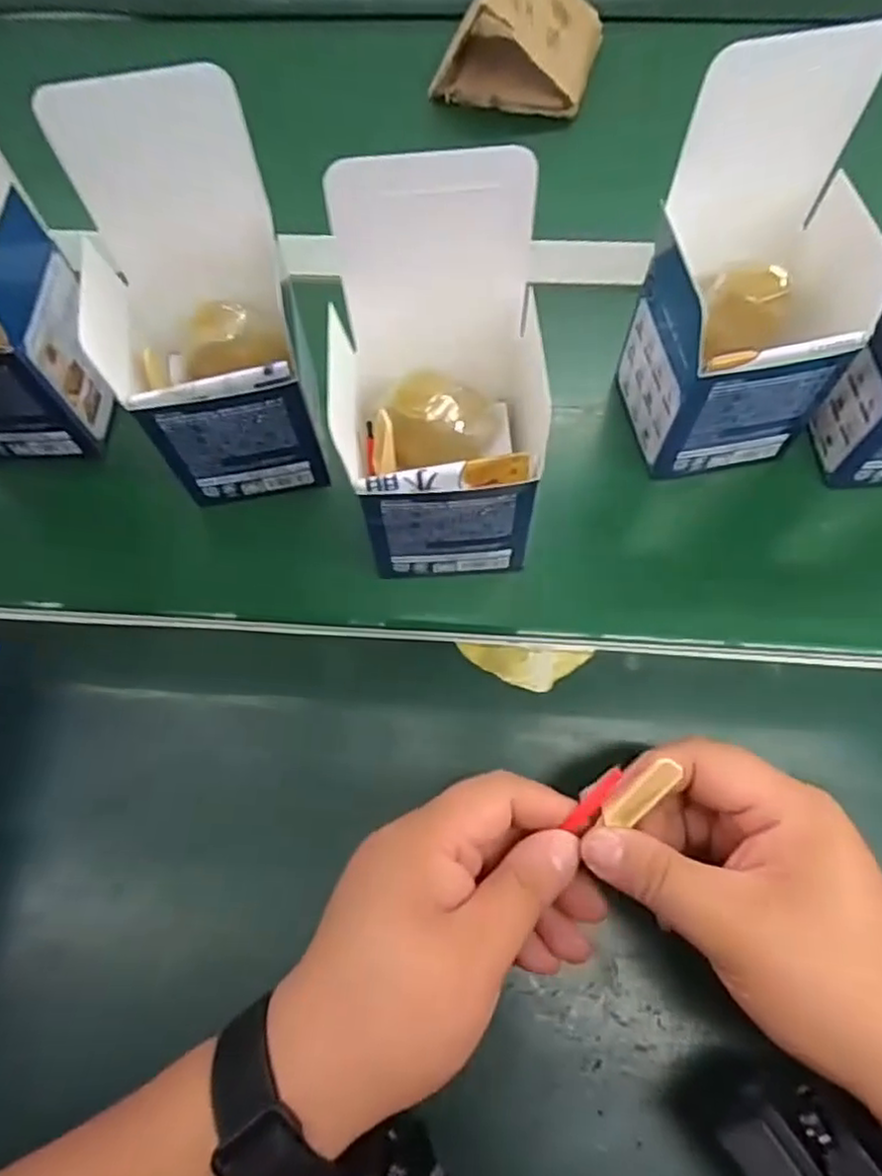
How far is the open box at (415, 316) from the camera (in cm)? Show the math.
Opposite edges: (424, 152), (448, 574)
True size ≈ 19.6 cm
Size in the image = √((448 - 424)² + (574 - 152)²) = 423 px
Focal length ≈ 680 px
Distance from the camera = focal length × true size / size in the image = 680 × 19.6 / 423 = 31.5 cm
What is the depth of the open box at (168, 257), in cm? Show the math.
Opposite edges: (131, 72), (227, 503)
True size ≈ 21.5 cm
Size in the image = √((227 - 131)² + (503 - 72)²) = 442 px
Distance from the camera = focal length × true size / size in the image = 680 × 21.5 / 442 = 33.1 cm
